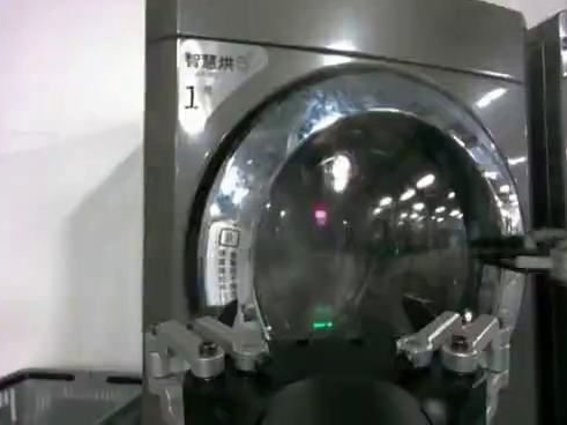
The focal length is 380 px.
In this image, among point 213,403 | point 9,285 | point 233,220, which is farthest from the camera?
point 9,285

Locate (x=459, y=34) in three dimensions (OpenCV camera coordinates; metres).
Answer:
(0.304, -0.308, 0.641)

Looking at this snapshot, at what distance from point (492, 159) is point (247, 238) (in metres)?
0.427

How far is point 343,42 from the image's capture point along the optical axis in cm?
58.1

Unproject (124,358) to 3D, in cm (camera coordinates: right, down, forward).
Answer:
(-48.9, 45.1, 119.6)

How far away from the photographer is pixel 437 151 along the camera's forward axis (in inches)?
23.77

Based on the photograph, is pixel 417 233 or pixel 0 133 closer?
pixel 417 233

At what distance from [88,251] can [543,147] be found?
48.93 inches

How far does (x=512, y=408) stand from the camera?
637mm

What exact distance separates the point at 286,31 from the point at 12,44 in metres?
1.084

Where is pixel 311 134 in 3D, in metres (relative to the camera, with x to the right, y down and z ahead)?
(0.039, -0.106, 0.519)

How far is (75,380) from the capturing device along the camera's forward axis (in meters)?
1.073

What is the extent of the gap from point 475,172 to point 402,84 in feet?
0.612

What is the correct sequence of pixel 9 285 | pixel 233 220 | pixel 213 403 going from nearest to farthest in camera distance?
pixel 213 403, pixel 233 220, pixel 9 285

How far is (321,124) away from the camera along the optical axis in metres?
0.523

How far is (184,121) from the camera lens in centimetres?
52.2

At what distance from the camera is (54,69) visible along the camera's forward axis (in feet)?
4.029

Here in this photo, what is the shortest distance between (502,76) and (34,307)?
1.349 metres

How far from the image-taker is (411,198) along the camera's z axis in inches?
24.09

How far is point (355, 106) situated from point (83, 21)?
111.8 centimetres

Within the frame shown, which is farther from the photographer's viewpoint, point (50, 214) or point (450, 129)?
point (50, 214)

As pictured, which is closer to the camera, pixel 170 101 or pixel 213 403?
pixel 213 403

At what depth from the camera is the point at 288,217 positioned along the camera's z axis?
21.78 inches
